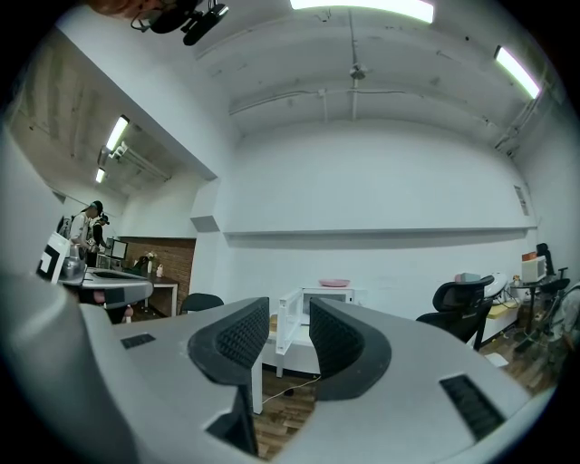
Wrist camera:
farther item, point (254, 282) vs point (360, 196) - Point (254, 282).
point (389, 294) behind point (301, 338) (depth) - 1.3 feet.
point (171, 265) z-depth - 6.2 feet.
